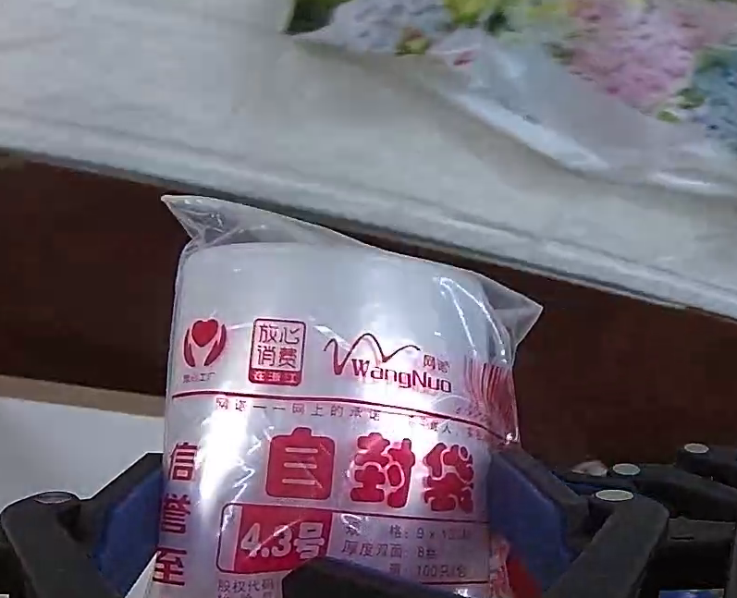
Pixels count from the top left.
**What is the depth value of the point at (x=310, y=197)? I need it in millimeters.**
Depth: 415 mm.

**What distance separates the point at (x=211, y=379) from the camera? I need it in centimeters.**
Estimated at 13.7 cm.

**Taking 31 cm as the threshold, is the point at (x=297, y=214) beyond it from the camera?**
Yes

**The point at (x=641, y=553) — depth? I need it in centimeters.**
That's 8.6 cm.

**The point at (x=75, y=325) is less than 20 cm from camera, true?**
No

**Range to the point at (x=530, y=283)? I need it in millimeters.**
Close to 452 mm.

